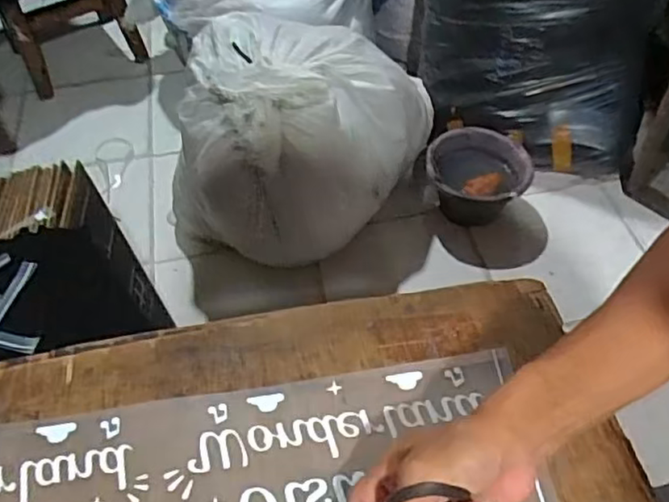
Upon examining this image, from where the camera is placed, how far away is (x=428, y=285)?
150.9 cm

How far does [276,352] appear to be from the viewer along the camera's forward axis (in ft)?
1.878

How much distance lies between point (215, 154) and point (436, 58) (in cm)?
71.2

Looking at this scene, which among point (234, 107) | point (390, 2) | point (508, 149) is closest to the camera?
point (234, 107)

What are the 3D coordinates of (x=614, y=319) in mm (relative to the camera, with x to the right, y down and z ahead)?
(171, 41, 379)

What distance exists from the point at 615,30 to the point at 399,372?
1473mm

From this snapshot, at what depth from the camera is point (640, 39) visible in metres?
1.683

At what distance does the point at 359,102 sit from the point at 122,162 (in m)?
0.891

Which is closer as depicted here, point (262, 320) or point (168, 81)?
point (262, 320)

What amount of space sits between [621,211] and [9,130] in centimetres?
195.4

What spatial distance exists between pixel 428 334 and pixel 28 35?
218.3 cm

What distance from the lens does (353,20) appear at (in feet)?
5.793

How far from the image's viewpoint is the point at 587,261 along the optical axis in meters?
1.541

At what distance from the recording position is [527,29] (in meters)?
1.572

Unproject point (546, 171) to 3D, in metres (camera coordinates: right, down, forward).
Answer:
(0.588, -0.220, 1.712)

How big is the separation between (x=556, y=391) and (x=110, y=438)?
35.3cm

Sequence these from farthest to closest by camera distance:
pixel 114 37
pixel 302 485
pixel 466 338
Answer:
pixel 114 37 → pixel 466 338 → pixel 302 485

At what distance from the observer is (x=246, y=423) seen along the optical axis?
1.749ft

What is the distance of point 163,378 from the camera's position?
56.0 cm

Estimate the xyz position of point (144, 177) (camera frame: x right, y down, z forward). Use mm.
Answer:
(-556, -216, 1858)

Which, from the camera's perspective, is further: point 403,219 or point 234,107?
point 403,219

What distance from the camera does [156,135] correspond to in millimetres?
2003

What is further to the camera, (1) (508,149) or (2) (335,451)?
(1) (508,149)
